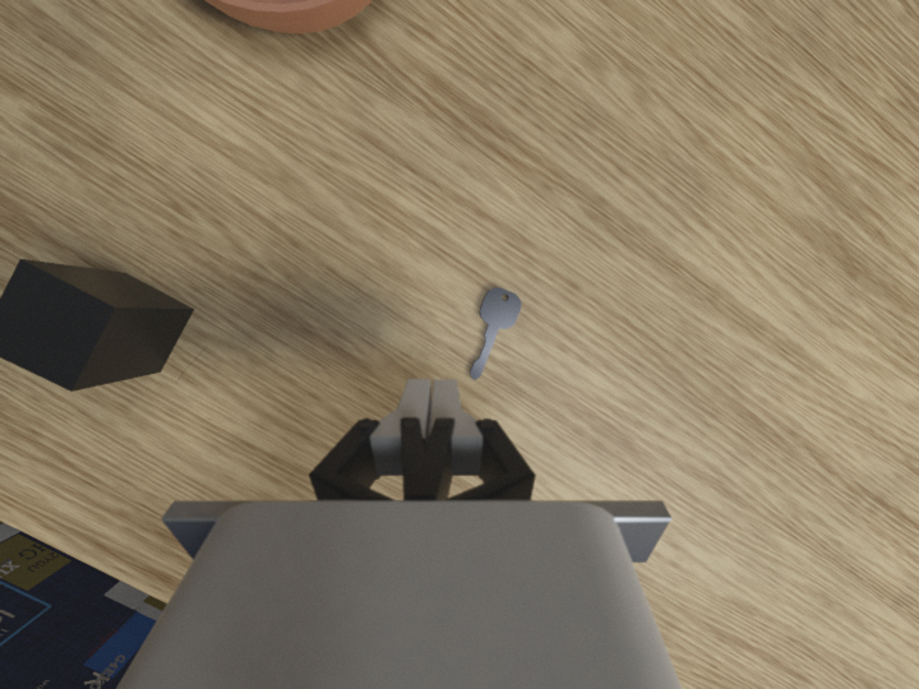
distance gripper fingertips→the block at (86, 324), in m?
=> 0.140
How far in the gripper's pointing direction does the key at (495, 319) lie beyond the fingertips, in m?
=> 0.058
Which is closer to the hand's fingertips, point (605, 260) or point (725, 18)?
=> point (605, 260)
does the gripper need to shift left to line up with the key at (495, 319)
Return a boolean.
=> false
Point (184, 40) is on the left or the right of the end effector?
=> left
